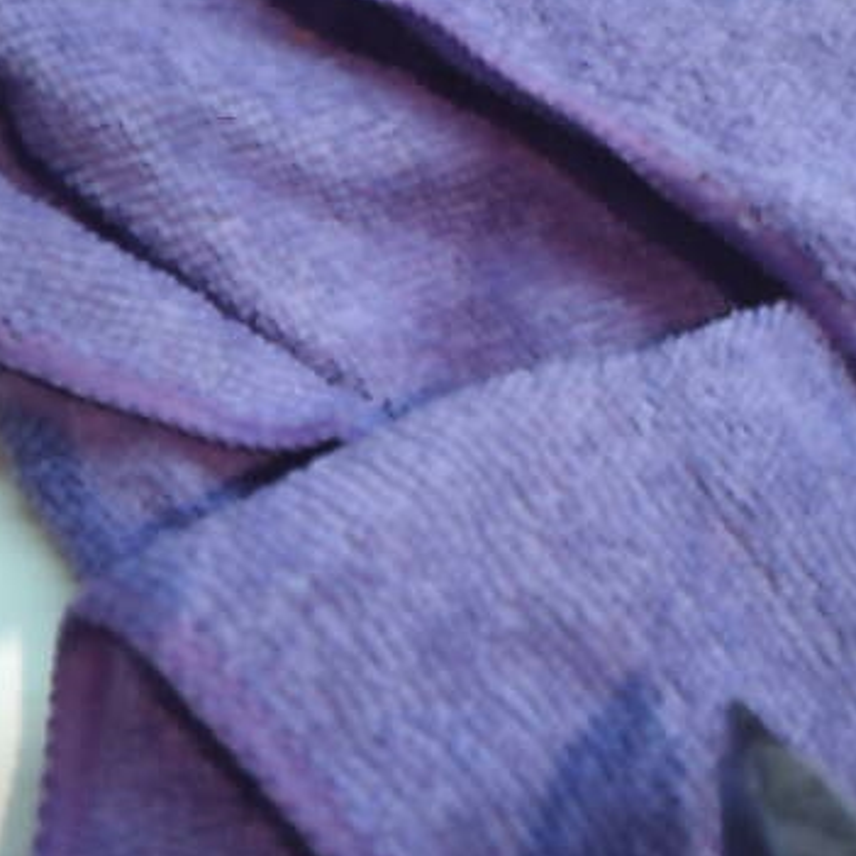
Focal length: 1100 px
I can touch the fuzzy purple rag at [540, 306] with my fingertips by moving 2.4 centimeters right, 0.4 centimeters up and 7.1 centimeters forward.
